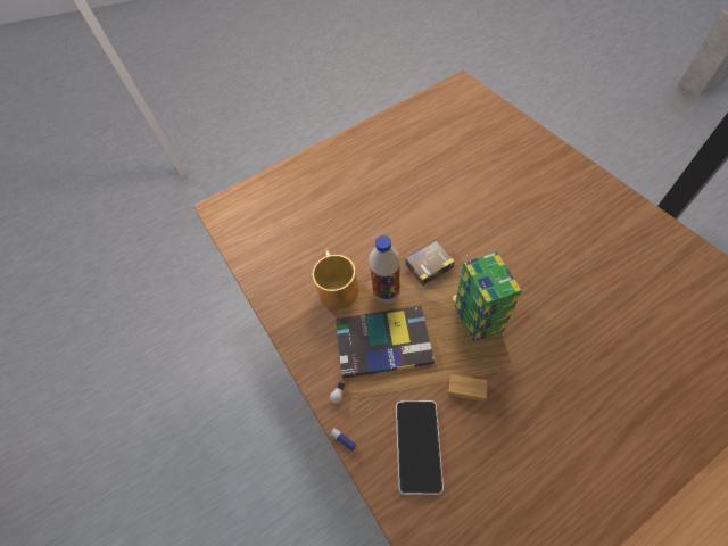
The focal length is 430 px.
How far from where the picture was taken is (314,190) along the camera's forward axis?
3.741ft

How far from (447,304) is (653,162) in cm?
172.1

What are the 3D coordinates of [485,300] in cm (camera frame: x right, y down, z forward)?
(20.8, 4.8, 74.2)

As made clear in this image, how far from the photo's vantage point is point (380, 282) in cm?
87.6

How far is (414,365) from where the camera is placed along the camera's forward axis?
857mm

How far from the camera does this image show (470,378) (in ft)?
2.69

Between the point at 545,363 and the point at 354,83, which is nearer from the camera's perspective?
the point at 545,363

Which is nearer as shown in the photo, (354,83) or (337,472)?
(337,472)

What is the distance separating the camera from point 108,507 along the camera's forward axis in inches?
56.16

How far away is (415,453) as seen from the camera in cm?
77.1

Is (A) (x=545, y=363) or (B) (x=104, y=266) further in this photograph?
(B) (x=104, y=266)

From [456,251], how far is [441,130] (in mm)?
420

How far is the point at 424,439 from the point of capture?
0.78m

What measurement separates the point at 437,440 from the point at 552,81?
231.5cm

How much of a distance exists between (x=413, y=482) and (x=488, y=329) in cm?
31.5

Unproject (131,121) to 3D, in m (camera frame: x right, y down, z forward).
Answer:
(-1.357, -0.886, 2.516)

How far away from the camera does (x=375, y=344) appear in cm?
88.2

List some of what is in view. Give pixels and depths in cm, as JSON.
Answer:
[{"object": "box", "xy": [486, 296], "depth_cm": 74.4}, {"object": "bottle", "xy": [385, 270], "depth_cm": 83.5}, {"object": "book", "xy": [383, 341], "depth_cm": 88.3}, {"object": "mug", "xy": [336, 278], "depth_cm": 98.4}]
